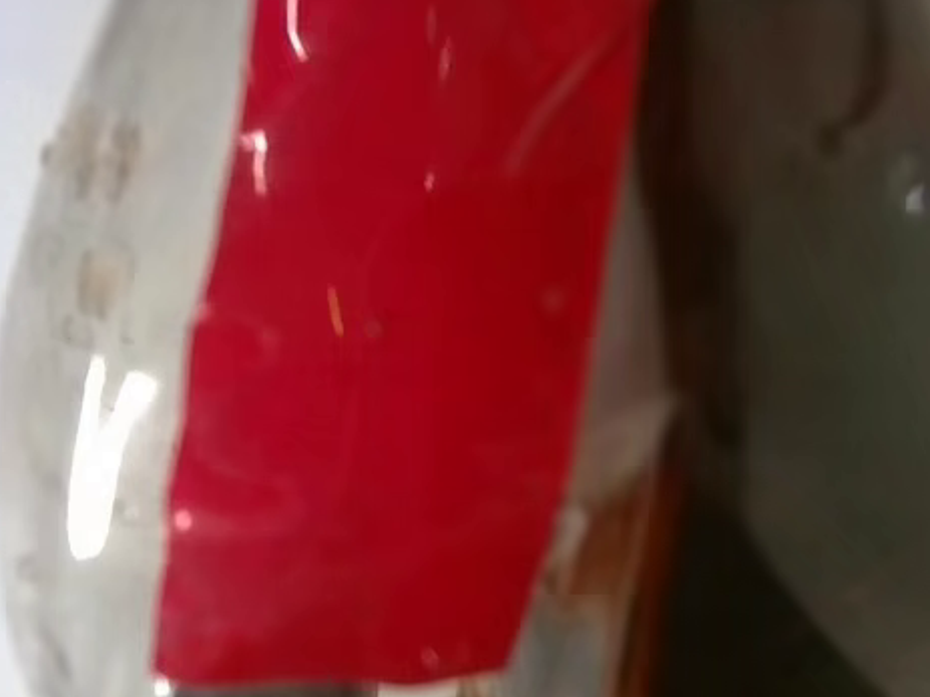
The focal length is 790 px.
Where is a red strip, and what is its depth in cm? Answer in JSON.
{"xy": [388, 338], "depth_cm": 10.3}
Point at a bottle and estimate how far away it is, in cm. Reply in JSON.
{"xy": [501, 543], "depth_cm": 9.9}
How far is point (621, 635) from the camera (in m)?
0.095
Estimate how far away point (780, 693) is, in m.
0.108
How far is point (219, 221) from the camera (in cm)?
12.5
